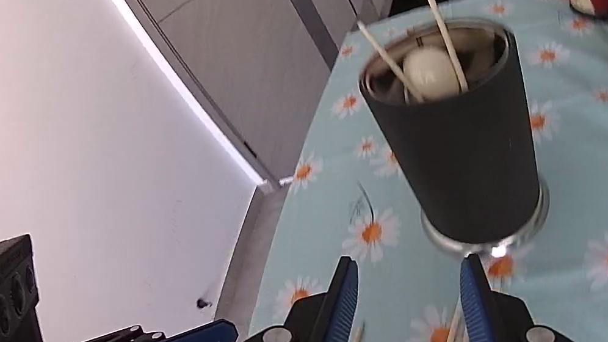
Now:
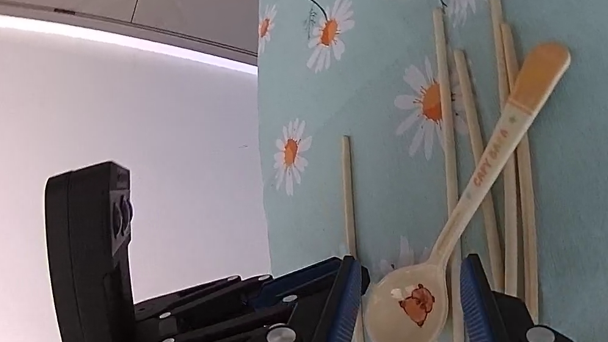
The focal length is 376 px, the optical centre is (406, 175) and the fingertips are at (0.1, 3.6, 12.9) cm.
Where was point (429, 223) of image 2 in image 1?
out of view
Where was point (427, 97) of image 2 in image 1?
[436, 333]
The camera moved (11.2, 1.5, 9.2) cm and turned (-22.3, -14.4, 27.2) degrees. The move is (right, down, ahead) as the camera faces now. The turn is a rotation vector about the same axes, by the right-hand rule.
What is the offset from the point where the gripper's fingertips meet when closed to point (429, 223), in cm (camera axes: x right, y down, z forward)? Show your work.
Match in image 1: out of view, so can't triangulate
Estimated depth: about 18.1 cm
Right of the camera = (x - centre x) * depth / focal length = (429 - 406) * 18.1 / 376 = 1.1 cm
Down from the camera = (y - centre y) * depth / focal length = (223 - 175) * 18.1 / 376 = 2.3 cm
From the fingertips = (right, down, depth) - fingertips = (1.1, 2.3, 18.1) - (0.1, 3.6, 12.9) = (1.0, -1.3, 5.2) cm
Is that point where the fingertips would close? no
